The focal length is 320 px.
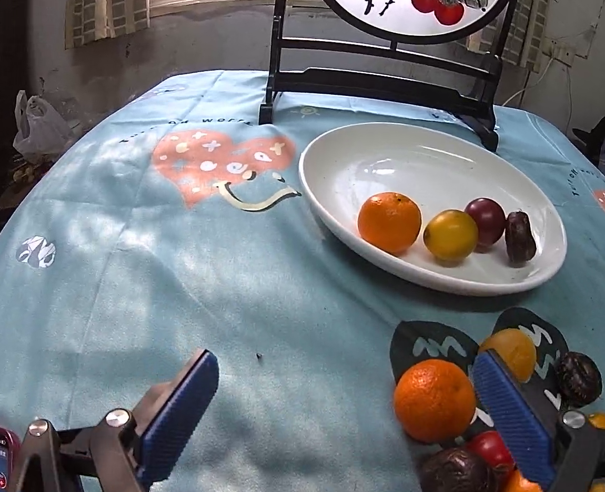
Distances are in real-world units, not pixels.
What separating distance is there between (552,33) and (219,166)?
130.2cm

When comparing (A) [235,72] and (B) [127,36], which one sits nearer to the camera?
(A) [235,72]

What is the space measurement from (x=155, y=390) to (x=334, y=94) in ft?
1.53

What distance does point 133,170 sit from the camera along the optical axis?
291 mm

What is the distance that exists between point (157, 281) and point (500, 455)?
0.754 ft

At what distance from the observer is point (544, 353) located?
17.4cm

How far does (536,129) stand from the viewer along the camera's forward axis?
51.3 centimetres

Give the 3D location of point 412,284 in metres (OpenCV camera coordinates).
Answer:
(0.077, 0.027, 0.218)

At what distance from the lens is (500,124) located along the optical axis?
1.705 ft

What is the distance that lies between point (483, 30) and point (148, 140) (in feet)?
2.93

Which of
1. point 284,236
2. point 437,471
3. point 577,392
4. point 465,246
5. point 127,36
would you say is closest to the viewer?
point 437,471

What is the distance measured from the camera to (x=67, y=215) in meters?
0.24

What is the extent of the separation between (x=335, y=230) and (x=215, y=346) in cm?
10.5

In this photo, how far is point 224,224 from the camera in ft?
0.83

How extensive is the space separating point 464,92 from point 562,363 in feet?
3.68

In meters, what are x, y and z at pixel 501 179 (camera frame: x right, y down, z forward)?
(0.225, -0.080, 0.315)

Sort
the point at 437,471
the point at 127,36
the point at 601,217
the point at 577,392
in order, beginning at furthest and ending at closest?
the point at 127,36
the point at 601,217
the point at 577,392
the point at 437,471

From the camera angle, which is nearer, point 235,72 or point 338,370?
point 338,370

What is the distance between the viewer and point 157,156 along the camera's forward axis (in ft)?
1.01

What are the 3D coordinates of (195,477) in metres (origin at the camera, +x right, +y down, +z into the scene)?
(-0.058, 0.112, 0.124)

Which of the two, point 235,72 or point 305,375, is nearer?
point 305,375

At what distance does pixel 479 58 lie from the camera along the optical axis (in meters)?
0.89

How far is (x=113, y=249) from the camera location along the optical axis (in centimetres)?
22.5
